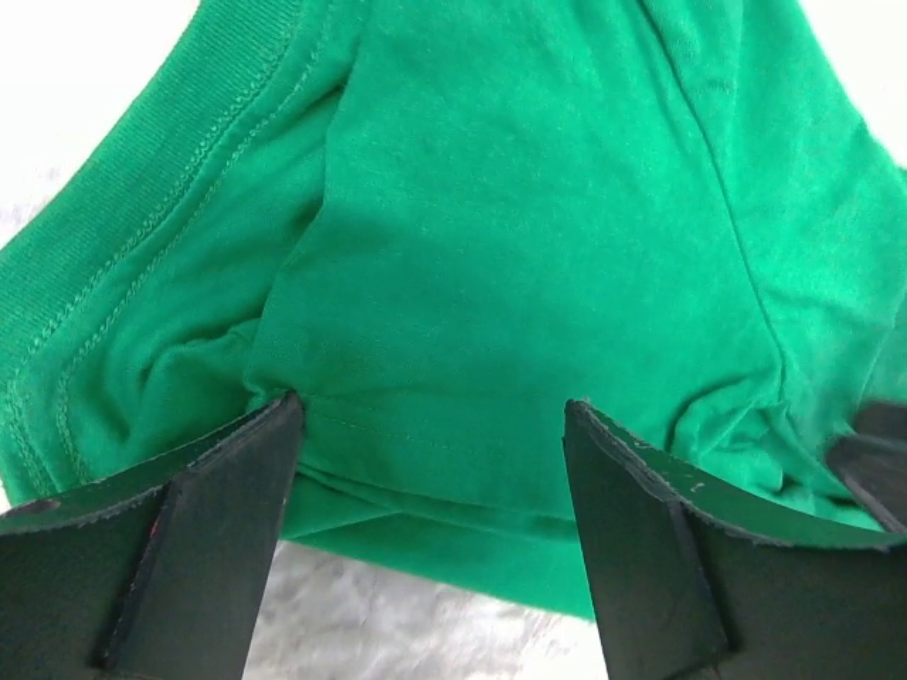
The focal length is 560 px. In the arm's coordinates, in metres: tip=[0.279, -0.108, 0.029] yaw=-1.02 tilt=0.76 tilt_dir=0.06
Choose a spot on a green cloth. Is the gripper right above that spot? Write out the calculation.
Green cloth: at (445, 220)
Going straight down, the gripper lands at: (412, 394)
Offset right in the image ≈ 0.009 m
Offset up in the image ≈ 0.049 m
Image right, in the arm's axes = (cos(yaw), sin(yaw)) = (cos(-1.02), sin(-1.02)) = (0.523, -0.852)
Image up, in the arm's axes = (-sin(yaw), cos(yaw)) = (0.852, 0.523)
Move = offset right × image right + offset up × image up = 0.009 × (0.523, -0.852) + 0.049 × (0.852, 0.523) = (0.046, 0.018) m
New position = tip + move = (0.279, -0.108) + (0.046, 0.018) = (0.325, -0.090) m
Distance to move = √(0.046² + 0.018²) = 0.049 m
Lined up (within 0.02 m)? 0.049 ≥ 0.02, so no
